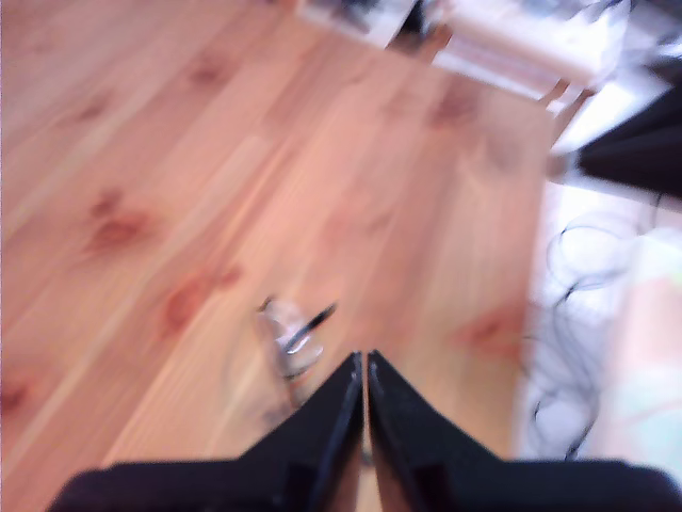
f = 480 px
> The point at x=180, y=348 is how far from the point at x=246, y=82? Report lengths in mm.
295
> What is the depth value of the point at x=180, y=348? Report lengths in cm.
31.8
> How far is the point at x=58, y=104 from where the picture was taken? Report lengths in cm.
42.6
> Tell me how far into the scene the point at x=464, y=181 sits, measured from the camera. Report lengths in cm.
46.3
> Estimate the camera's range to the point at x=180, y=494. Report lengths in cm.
5.4
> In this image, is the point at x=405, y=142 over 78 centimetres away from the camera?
no
